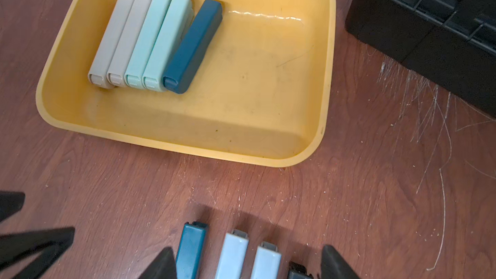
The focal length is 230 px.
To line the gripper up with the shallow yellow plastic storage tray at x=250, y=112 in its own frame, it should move 0.5 cm to the left and 3.7 cm down.
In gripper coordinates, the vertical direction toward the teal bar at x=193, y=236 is down.
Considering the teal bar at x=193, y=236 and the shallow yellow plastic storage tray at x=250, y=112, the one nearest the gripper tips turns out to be the teal bar.
